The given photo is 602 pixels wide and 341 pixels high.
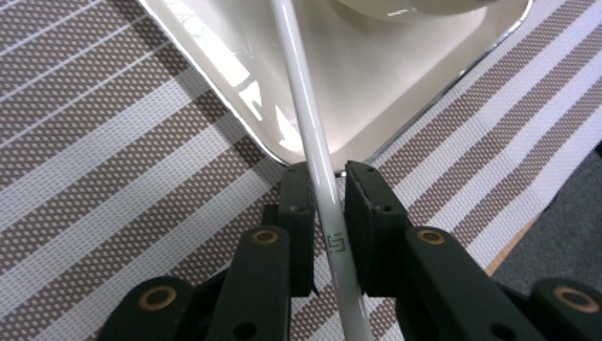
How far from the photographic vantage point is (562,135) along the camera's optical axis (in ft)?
0.53

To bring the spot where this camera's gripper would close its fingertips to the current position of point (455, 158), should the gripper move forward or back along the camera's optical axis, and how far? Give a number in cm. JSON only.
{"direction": "forward", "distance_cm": 3.2}

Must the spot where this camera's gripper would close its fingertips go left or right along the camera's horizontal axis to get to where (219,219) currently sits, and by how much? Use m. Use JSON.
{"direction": "left", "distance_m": 0.040}

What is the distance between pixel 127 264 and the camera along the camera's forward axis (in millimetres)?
110

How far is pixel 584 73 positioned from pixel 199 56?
199 mm

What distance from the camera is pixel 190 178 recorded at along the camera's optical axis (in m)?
0.12

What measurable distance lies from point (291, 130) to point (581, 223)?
1.20 metres

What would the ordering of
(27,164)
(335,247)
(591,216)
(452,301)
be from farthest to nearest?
(591,216)
(27,164)
(335,247)
(452,301)

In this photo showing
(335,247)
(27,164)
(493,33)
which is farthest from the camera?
(493,33)

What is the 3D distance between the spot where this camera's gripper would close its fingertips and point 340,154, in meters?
0.02

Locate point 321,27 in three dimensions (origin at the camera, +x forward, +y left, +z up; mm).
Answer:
(130, -9, 60)

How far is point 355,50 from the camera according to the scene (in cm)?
13.4

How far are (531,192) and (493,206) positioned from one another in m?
0.02

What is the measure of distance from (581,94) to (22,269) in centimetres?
26.3

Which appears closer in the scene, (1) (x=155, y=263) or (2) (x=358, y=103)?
(1) (x=155, y=263)

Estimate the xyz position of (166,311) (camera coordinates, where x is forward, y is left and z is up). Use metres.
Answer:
(0.052, 0.023, -0.024)

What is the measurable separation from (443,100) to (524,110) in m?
0.05

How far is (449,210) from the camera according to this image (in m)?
0.14

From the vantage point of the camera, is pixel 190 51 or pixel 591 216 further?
pixel 591 216

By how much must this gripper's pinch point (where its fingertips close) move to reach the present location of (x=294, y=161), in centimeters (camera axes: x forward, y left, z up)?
(1.1, 1.1, 1.0)

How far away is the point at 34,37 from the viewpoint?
10.7 cm

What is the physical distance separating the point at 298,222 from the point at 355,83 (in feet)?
0.27

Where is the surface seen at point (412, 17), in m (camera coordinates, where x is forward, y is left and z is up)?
(0.115, -0.042, 0.057)

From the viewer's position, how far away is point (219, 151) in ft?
0.39

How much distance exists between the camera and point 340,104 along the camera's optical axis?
0.428 feet

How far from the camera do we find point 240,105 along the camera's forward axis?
121 mm

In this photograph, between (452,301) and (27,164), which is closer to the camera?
(452,301)
